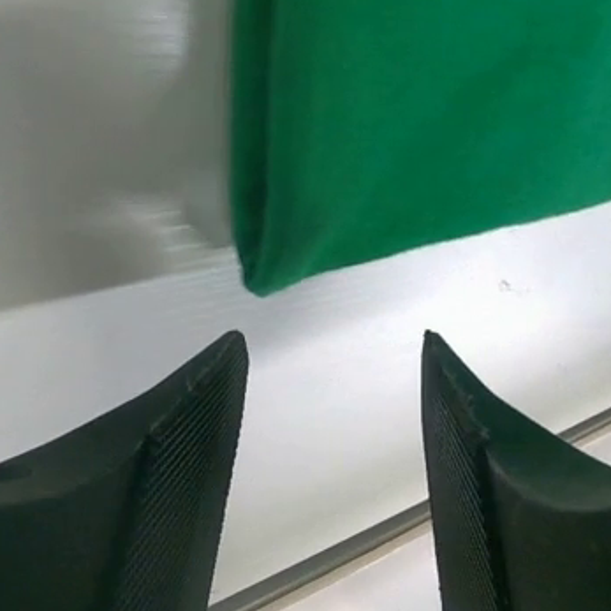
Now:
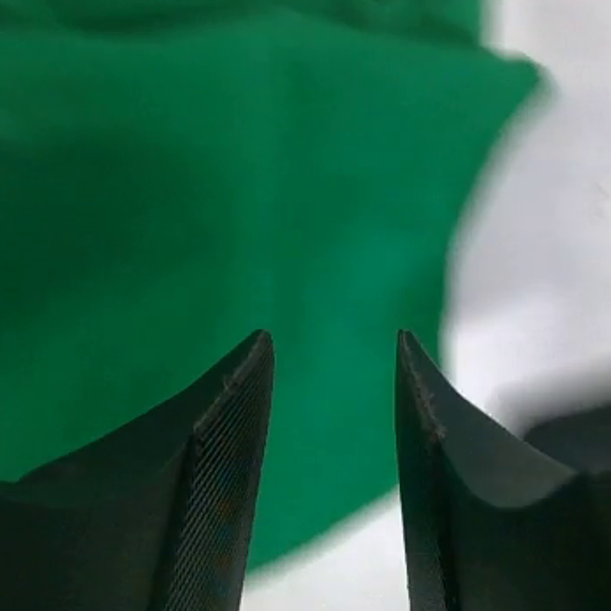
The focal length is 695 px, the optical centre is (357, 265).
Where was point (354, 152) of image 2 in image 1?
out of view
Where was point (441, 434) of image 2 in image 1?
on the gripper
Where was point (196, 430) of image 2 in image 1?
on the gripper
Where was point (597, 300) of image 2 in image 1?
out of view
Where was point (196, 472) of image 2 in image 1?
on the gripper
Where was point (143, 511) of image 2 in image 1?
on the gripper
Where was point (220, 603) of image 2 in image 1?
on the gripper
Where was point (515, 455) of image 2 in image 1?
on the gripper
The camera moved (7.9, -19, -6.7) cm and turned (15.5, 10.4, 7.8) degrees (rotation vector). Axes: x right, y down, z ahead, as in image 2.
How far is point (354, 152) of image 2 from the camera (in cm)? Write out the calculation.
In image 1: out of view, so can't triangulate
Depth by eye ≈ 22.9 cm
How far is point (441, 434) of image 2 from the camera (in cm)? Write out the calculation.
In image 1: it moves with the camera, so can't triangulate
Depth by eye ≈ 9.1 cm
